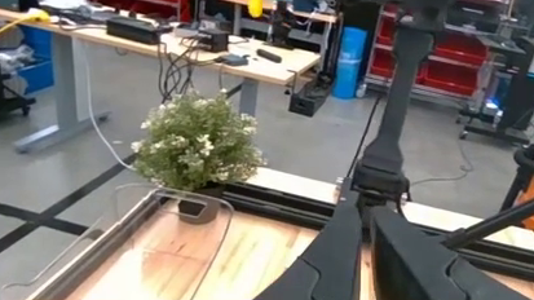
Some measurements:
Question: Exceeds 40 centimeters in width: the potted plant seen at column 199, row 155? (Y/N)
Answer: N

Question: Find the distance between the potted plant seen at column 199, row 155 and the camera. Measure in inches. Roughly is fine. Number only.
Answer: 24

